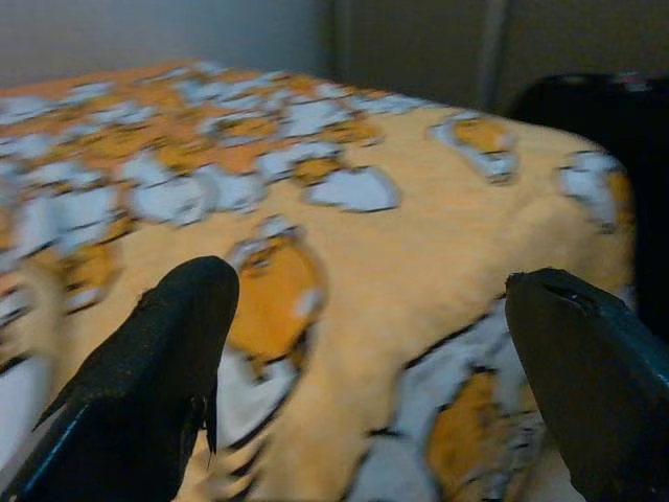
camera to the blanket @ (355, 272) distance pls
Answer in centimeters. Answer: around 41.4 centimeters
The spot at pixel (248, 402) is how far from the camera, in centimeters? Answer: around 30.6 centimeters
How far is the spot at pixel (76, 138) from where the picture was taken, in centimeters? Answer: around 76.3 centimeters
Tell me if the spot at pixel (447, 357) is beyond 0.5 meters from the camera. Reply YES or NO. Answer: NO
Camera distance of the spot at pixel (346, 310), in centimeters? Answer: around 36.3 centimeters
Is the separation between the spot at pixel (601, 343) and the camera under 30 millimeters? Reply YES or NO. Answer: NO
